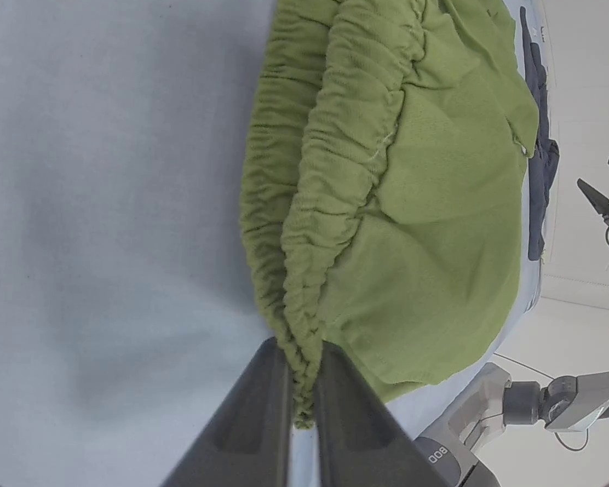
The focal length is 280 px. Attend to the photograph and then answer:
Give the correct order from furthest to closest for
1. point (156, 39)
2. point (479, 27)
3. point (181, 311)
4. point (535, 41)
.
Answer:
point (535, 41)
point (479, 27)
point (181, 311)
point (156, 39)

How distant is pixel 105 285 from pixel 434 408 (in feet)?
1.074

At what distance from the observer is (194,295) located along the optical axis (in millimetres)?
85

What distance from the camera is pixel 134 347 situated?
0.075m

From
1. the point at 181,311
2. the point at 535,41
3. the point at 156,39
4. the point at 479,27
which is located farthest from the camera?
the point at 535,41

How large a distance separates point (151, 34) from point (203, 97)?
0.024 meters

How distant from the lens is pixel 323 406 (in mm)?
69

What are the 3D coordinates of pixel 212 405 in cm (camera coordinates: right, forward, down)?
(-3.3, 9.7, 6.1)

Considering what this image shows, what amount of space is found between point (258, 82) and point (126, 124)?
44 millimetres

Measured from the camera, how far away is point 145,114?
65 millimetres

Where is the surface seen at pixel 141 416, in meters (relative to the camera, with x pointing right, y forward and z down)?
(-0.052, 0.079, 0.059)

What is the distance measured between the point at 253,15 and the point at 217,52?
21mm

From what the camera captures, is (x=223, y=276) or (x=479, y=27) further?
(x=479, y=27)

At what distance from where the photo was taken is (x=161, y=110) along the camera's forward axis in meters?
0.067

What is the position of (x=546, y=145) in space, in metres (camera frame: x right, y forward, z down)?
(0.570, 0.508, -0.205)

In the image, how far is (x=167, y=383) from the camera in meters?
0.084

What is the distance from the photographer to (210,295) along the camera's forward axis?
0.089 meters

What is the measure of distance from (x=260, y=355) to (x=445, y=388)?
0.288 m

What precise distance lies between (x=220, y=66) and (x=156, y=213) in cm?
4.9

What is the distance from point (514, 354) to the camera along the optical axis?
617 millimetres

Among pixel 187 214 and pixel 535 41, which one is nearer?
pixel 187 214

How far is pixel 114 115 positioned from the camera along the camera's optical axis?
0.060 meters
